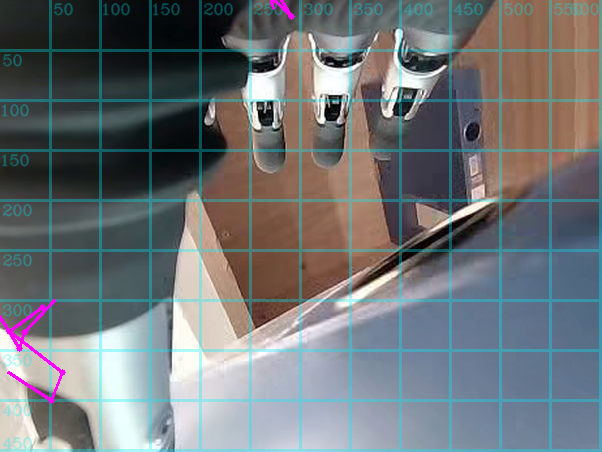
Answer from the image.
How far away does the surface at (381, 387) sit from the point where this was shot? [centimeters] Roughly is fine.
8 cm.

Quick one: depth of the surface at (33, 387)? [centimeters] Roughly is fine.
6 cm.

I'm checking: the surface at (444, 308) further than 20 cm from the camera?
No.

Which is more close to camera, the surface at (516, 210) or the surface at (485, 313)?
The surface at (485, 313).

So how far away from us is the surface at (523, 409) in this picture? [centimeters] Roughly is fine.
7 cm.

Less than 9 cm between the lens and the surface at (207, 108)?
Yes.

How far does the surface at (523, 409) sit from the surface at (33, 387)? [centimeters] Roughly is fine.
8 cm.

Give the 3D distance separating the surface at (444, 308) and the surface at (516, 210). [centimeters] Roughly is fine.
4 cm.

